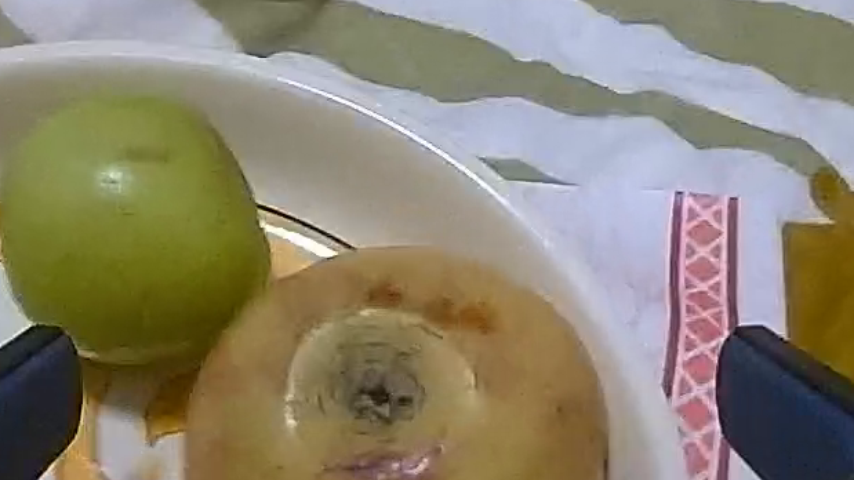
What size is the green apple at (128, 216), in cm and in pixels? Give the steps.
Real size ≈ 4.9 cm
Edge pixels: (109, 97), (153, 363)
Size in the image = √((153 − 109)² + (363 − 97)²) = 270 px
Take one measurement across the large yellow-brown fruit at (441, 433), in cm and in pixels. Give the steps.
Real size ≈ 6.4 cm
Edge pixels: (186, 433), (606, 433)
Size in the image = 606 − 186 = 420 px
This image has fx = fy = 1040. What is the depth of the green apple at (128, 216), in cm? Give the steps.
Distance from the camera = focal length × real size ÷ size in the image = 1040 × 4.9 ÷ 270 = 18.9 cm
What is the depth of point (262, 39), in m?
0.549
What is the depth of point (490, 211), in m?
0.209
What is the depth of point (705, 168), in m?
0.460
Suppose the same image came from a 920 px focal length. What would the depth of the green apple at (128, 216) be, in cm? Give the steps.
Distance from the camera = focal length × real size ÷ size in the image = 920 × 4.9 ÷ 270 = 16.7 cm
